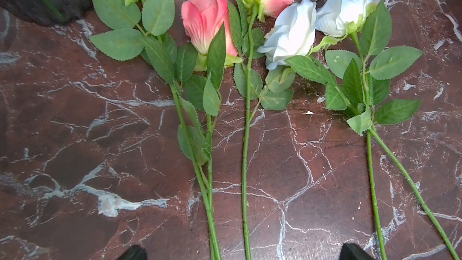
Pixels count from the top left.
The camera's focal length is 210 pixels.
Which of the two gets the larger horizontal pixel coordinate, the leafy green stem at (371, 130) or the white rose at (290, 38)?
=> the leafy green stem
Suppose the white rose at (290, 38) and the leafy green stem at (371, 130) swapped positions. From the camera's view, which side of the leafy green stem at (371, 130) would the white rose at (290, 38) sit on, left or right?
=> right
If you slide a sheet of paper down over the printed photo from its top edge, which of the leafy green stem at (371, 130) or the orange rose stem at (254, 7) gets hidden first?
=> the orange rose stem
